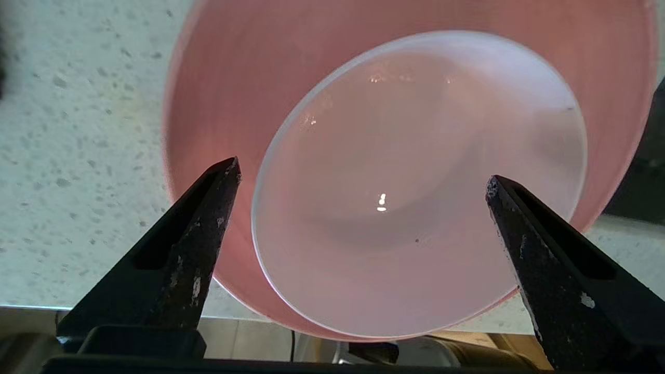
Question: Point to the large salmon-pink plate, then give the depth in centimeters.
Answer: (217, 78), 12.7 centimetres

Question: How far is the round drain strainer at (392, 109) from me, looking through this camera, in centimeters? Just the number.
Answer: Not in this picture

Question: When you look at this picture and think about how far things are from the camera, which would you say is nearer, the point at (635, 288) or the point at (388, 187)?
Answer: point at (635, 288)

Question: Estimate the distance from the camera to the point at (46, 188). Measure in centimeters. Just the number.
Answer: 14.9

